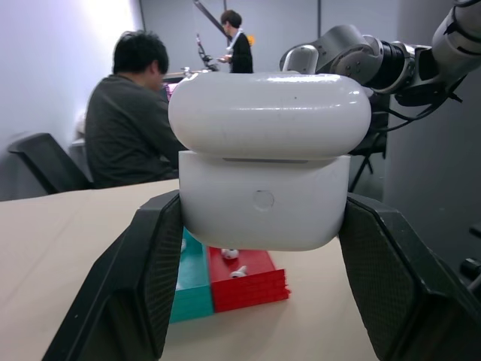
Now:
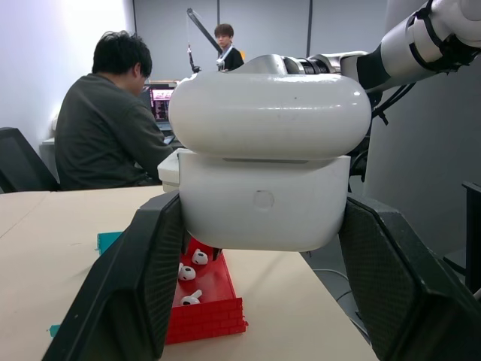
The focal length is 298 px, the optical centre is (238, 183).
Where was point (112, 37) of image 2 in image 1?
[130, 37]
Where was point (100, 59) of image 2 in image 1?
[119, 60]
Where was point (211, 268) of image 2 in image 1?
hidden
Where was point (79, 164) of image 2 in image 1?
[109, 161]
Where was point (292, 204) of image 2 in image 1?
moved
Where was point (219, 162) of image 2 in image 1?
moved
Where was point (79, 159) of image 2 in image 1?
[109, 156]
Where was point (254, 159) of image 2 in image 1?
moved
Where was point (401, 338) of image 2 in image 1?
on the gripper
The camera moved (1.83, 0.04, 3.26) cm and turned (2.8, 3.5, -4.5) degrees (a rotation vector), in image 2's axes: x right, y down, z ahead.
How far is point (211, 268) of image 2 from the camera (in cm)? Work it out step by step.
Match in image 1: hidden, so can't triangulate
Estimated depth ≈ 40.4 cm
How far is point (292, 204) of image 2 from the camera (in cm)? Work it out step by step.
Match in image 1: it moved, so can't triangulate
Estimated depth ≈ 8.4 cm
